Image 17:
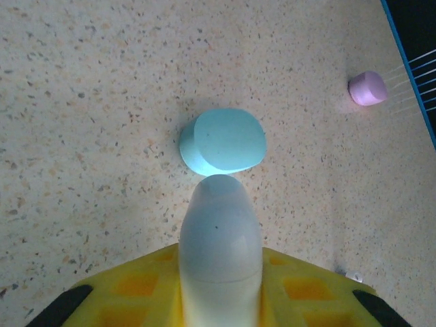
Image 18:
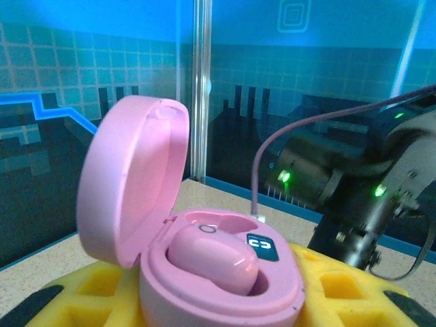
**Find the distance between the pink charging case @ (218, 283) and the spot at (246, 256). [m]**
0.008 m

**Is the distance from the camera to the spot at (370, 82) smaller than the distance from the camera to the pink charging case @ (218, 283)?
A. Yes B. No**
B

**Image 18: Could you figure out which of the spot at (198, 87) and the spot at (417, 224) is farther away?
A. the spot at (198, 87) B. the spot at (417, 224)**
A

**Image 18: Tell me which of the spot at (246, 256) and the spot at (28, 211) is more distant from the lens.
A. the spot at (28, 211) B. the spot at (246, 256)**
A

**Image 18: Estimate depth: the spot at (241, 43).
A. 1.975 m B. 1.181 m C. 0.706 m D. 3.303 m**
C

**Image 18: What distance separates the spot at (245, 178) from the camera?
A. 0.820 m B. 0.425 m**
A

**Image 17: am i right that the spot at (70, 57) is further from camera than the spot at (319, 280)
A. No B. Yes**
B

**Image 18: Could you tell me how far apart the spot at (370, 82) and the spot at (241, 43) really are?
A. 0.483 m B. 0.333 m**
B

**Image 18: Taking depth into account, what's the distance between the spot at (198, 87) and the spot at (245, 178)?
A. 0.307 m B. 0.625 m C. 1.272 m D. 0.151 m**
A

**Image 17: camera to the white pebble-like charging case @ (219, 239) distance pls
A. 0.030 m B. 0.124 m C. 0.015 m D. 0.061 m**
D

